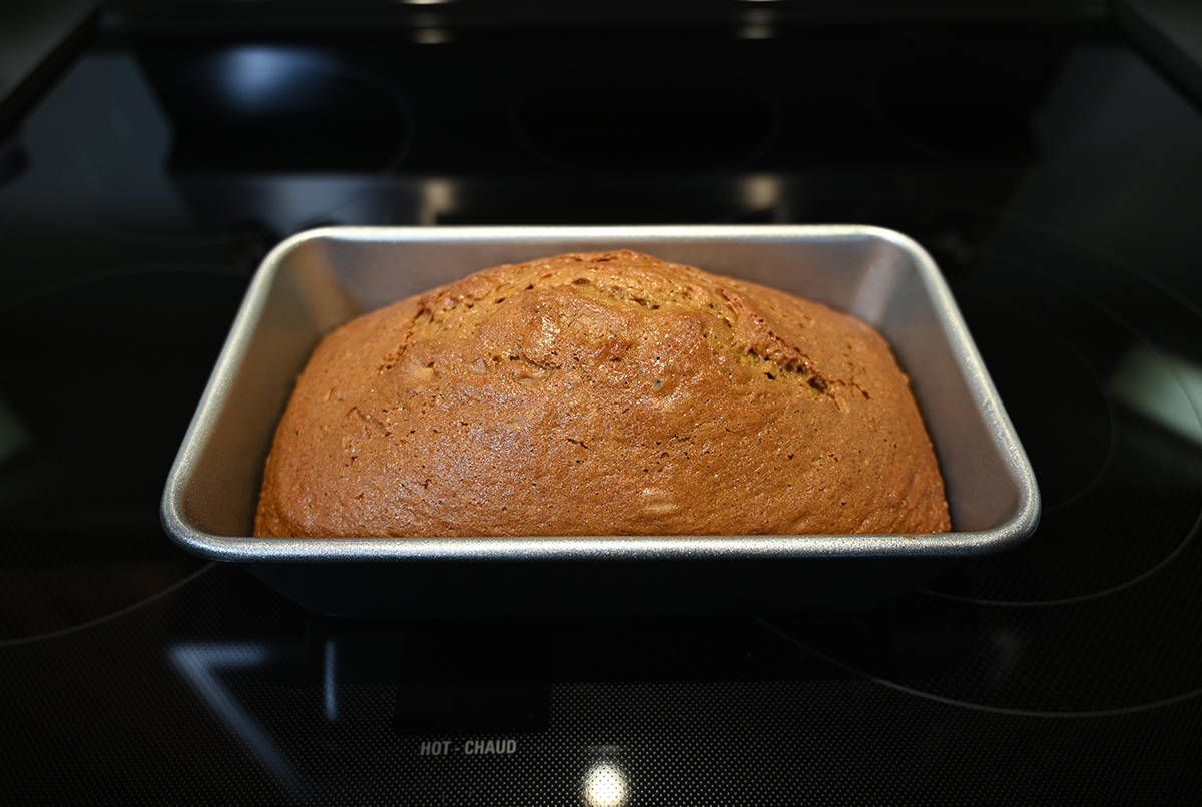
> real length of the baked loaf at 601,415? Measure in inches. Roughly is fine.
~7 inches
> What's the range from the camera to the baked loaf at 601,415? Measure in inches. Roughly is fine.
~10 inches
